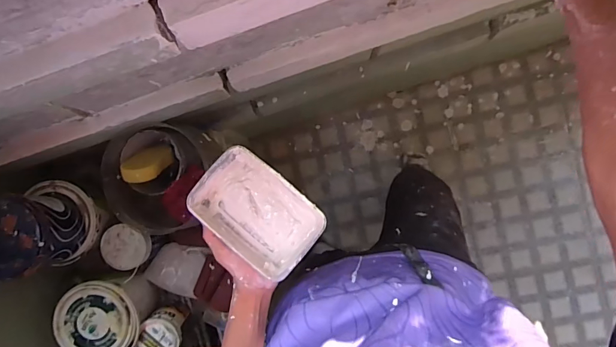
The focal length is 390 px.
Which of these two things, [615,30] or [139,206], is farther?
[139,206]

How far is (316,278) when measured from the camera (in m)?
0.573

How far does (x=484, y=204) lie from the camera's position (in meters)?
1.510

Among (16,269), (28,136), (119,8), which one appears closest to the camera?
(119,8)

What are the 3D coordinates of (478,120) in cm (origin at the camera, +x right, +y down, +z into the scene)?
(63.2, -19.7, 152.7)

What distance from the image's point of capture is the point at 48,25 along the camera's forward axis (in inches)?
17.80

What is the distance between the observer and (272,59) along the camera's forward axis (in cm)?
76.1

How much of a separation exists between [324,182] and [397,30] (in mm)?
823

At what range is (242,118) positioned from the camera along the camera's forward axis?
1.062m

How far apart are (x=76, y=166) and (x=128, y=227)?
0.299m

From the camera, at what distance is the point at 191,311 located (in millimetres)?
981

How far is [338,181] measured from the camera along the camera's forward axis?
1.519m

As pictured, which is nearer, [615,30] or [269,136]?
[615,30]

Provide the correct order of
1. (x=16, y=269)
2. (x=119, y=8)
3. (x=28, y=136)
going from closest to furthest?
(x=119, y=8), (x=16, y=269), (x=28, y=136)

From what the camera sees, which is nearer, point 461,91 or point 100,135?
point 100,135

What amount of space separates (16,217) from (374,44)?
733mm

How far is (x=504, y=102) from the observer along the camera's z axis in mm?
1523

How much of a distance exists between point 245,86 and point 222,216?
0.340 meters

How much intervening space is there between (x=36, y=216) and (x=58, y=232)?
0.207 feet

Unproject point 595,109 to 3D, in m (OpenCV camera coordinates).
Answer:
(0.261, -0.057, 0.382)

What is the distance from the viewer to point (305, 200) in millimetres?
521

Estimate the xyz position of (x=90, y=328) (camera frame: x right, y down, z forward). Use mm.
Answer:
(-469, 335, 794)

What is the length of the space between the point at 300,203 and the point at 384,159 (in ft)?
3.415
